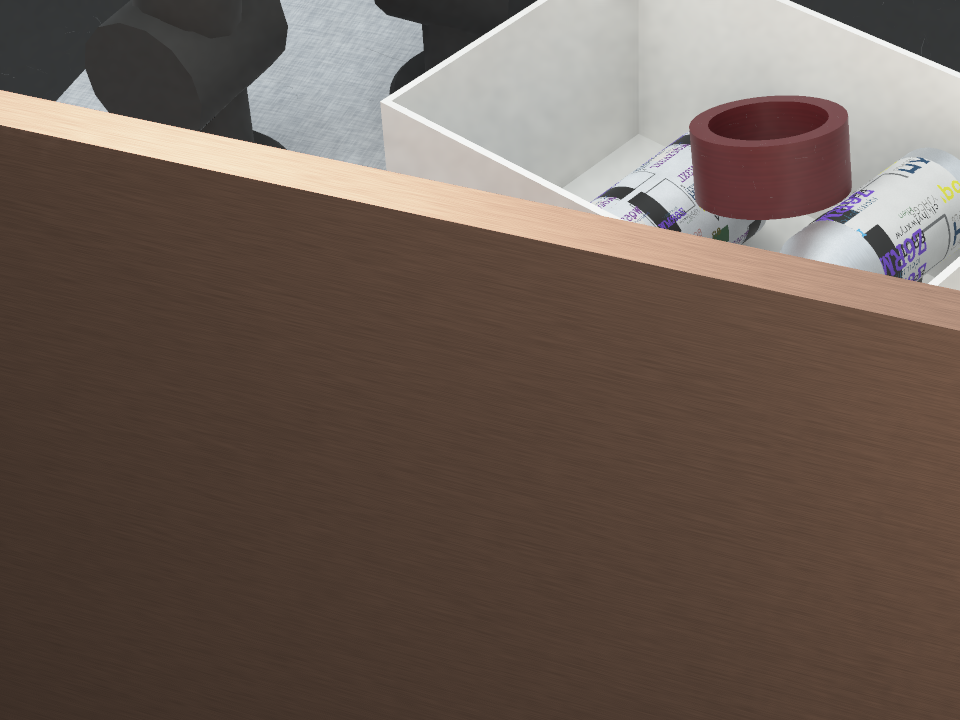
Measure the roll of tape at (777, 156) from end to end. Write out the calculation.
Actual size ≈ 9.8 cm
Edge pixels: (692, 164), (849, 151)
Size in the image = sqrt((849 - 692)^2 + (164 - 151)^2) = 158 px
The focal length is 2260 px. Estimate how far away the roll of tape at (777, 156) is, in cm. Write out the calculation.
Distance from the camera = focal length * actual size / size in the image = 2260 * 9.8 / 158 = 140.2 cm
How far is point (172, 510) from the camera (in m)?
0.964
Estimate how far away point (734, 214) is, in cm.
140.9
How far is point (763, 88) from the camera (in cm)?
158.4
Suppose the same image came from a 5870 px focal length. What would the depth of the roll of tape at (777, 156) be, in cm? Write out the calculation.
Distance from the camera = focal length * actual size / size in the image = 5870 * 9.8 / 158 = 364.1 cm
